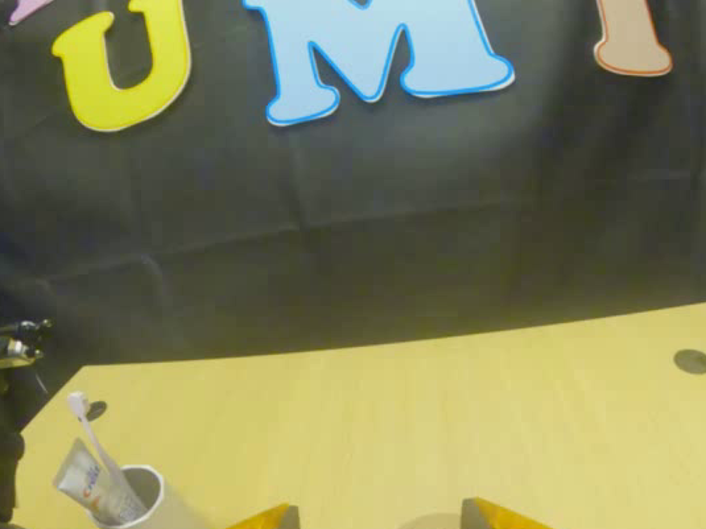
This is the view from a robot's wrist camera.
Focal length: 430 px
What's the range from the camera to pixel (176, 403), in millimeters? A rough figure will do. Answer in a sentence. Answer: I'd say 563mm.
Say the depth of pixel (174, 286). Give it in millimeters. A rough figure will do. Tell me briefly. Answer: About 738mm.
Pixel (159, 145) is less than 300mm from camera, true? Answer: no
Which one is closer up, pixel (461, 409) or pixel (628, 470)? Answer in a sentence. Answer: Pixel (628, 470) is closest.
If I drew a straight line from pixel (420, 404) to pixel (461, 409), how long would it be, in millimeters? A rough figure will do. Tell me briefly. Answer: About 52mm, straight-line.
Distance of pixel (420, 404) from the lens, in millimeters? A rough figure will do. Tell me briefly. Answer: Maybe 486mm.
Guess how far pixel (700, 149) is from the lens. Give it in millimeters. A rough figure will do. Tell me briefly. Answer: Roughly 485mm from the viewpoint.
